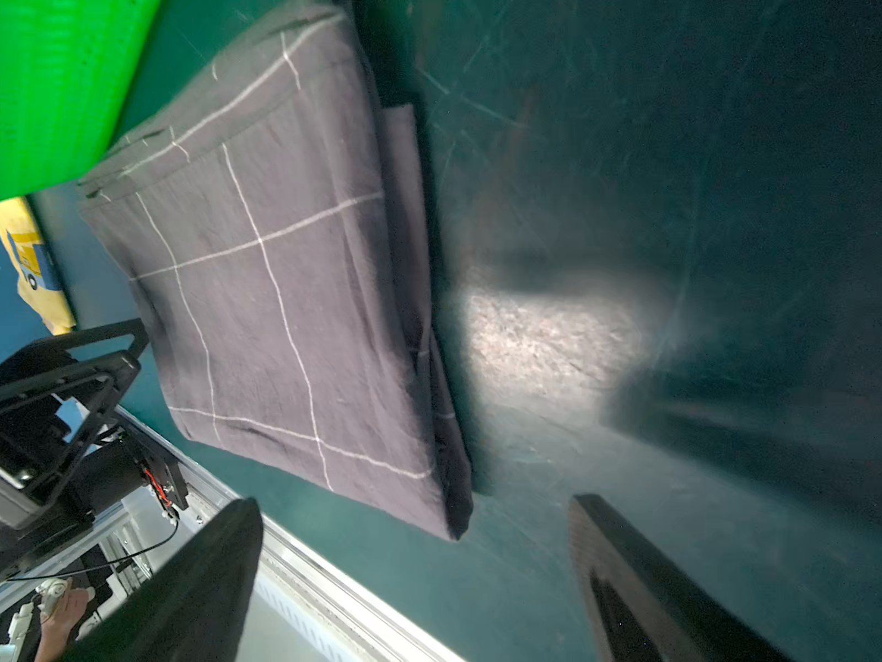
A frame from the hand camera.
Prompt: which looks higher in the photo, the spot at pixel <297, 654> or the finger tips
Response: the finger tips

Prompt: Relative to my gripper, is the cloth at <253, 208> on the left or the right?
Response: left

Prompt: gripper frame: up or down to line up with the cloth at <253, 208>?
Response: up

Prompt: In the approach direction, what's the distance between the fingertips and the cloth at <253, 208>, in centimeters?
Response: 8.9

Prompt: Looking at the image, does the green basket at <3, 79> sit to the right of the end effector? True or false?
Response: false

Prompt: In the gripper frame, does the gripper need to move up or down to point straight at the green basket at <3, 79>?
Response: up

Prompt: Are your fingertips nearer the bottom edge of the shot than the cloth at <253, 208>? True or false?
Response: true

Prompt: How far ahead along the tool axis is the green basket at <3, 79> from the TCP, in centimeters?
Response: 12.0

